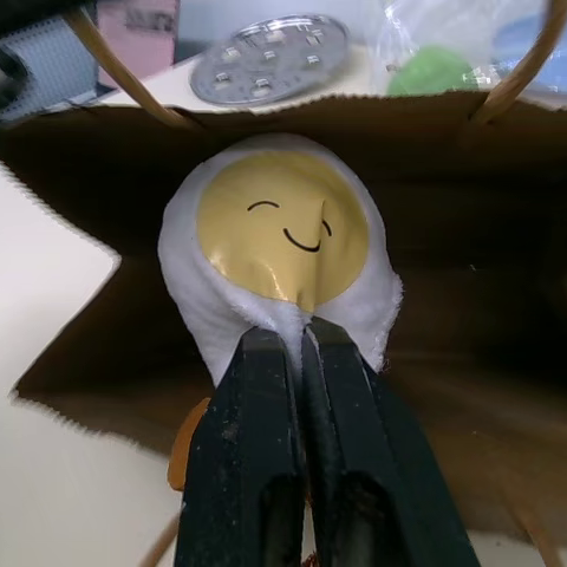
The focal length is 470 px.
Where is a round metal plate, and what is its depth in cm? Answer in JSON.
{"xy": [267, 53], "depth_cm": 62.1}
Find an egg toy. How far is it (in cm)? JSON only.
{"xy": [279, 253], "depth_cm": 10.4}
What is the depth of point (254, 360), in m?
0.077
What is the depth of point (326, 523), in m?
0.064
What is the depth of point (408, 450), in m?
0.063
